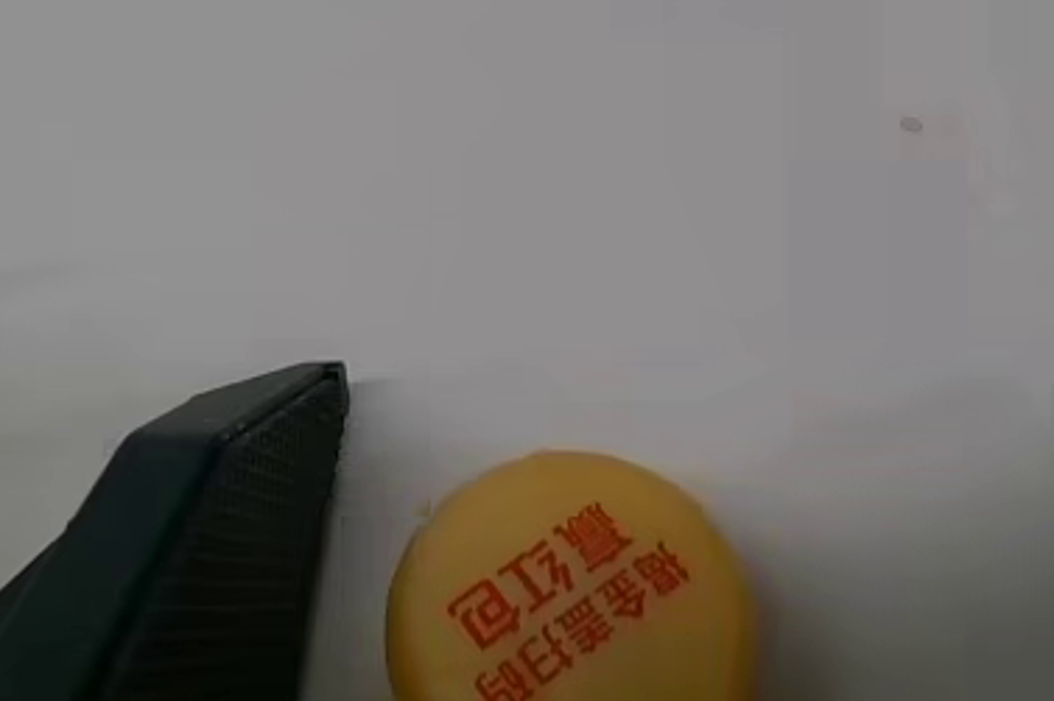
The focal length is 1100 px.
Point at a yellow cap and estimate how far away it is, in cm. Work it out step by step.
Location: (568, 613)
Opposite edges: (387, 650), (753, 650)
Size in pixels = 753 - 387 = 366 px
Actual size ~ 2.9 cm
Depth = focal length * actual size / size in pixels = 1100 * 2.9 / 366 = 8.7 cm
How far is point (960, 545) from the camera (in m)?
0.104
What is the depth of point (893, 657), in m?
0.099
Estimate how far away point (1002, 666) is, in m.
0.098
